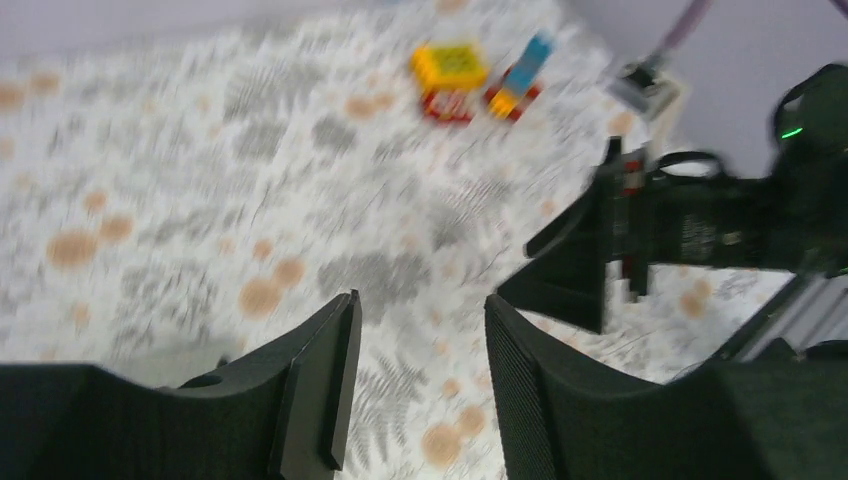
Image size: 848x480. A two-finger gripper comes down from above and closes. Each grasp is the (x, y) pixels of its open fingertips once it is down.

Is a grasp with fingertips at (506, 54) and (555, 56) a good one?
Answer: Yes

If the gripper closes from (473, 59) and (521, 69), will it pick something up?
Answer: No

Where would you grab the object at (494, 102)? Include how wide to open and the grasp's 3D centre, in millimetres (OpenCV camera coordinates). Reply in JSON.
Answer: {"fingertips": [[509, 56], [556, 66]], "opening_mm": 72, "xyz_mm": [147, -250, 585]}

